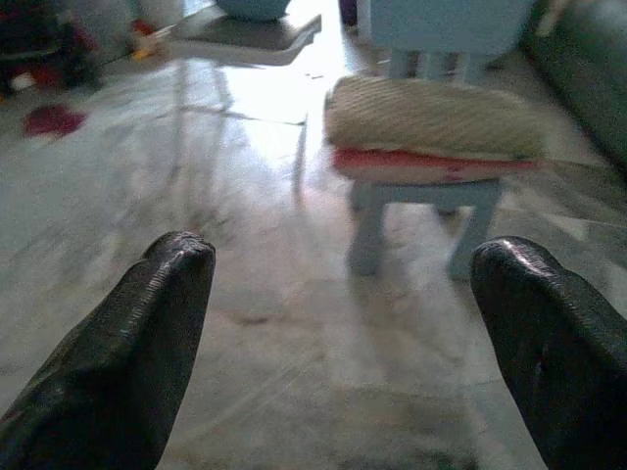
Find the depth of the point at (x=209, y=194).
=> 1211 millimeters.
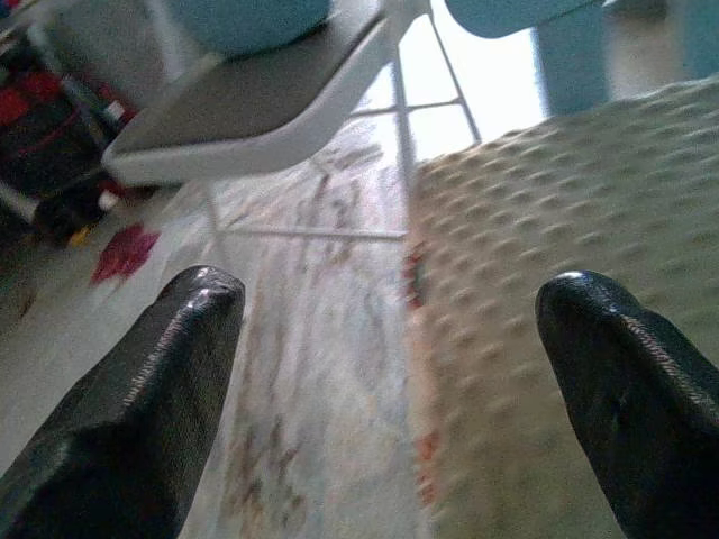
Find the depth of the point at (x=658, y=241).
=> 207 millimeters.
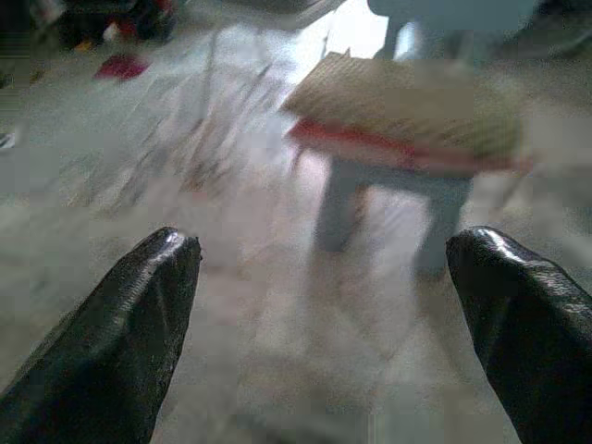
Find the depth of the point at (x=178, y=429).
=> 726 millimeters.
